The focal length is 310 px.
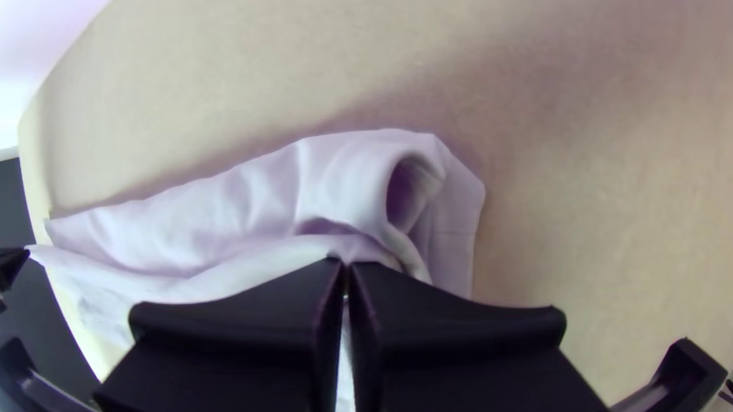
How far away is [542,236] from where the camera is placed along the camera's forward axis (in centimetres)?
11.9

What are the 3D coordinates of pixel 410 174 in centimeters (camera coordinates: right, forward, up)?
(1.6, 10.9, 1.1)

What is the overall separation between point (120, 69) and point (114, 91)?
0.063 feet

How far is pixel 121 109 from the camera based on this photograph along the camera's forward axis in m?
0.18

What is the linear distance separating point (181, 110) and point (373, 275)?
6.04 inches

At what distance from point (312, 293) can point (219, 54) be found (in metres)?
0.14

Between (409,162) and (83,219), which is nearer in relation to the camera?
(409,162)

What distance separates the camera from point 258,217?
0.14 m

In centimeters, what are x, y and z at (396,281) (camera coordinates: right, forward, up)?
(0.8, 7.5, -1.9)

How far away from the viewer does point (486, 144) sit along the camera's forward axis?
116mm

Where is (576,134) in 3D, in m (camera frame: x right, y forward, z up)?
(0.085, 0.103, 0.026)

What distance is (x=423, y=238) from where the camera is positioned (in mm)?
122

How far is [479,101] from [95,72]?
30.3 cm

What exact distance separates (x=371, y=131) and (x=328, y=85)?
28 mm

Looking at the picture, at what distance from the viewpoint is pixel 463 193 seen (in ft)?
0.39

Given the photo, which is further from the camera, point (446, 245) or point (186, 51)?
point (186, 51)

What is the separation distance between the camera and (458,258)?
125mm

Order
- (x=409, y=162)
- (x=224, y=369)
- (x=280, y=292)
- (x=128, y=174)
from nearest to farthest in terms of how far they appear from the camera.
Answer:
(x=224, y=369) → (x=280, y=292) → (x=409, y=162) → (x=128, y=174)

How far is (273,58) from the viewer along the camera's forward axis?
0.13 m

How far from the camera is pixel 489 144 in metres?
0.12

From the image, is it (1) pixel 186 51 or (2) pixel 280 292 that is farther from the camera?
(1) pixel 186 51

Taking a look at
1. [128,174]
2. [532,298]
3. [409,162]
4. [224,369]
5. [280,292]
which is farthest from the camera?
[128,174]

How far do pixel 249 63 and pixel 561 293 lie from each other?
0.19 m
